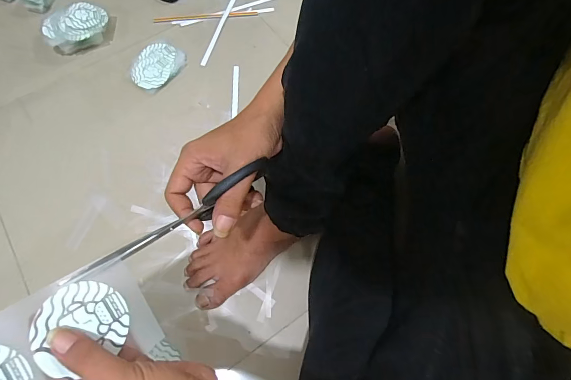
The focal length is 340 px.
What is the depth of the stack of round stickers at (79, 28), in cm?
67.3
